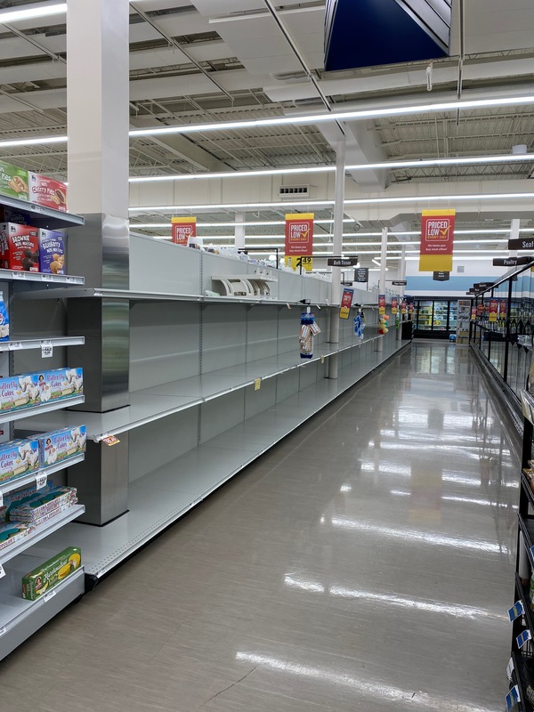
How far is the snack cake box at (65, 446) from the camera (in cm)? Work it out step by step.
Edges: (40, 452), (86, 438)
Real size ≈ 24.0 cm
Size in pixels = sqrt((86 - 40)^2 + (452 - 438)^2) = 48 px
Focal length ≈ 510 px
Depth = focal length * real size / size in pixels = 510 * 24.0 / 48 = 255.0 cm
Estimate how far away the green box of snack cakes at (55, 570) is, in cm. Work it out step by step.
Edges: (21, 593), (81, 553)
Real size ≈ 34.9 cm
Size in pixels = sqrt((81 - 21)^2 + (593 - 553)^2) = 72 px
Depth = focal length * real size / size in pixels = 510 * 34.9 / 72 = 247.2 cm
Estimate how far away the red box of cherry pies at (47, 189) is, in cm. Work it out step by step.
Edges: (28, 172), (65, 212)
Real size ≈ 27.2 cm
Size in pixels = sqrt((65 - 28)^2 + (212 - 172)^2) = 54 px
Depth = focal length * real size / size in pixels = 510 * 27.2 / 54 = 256.9 cm
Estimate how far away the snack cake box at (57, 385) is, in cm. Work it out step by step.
Edges: (37, 388), (83, 380)
Real size ≈ 23.0 cm
Size in pixels = sqrt((83 - 37)^2 + (388 - 380)^2) = 47 px
Depth = focal length * real size / size in pixels = 510 * 23.0 / 47 = 249.6 cm
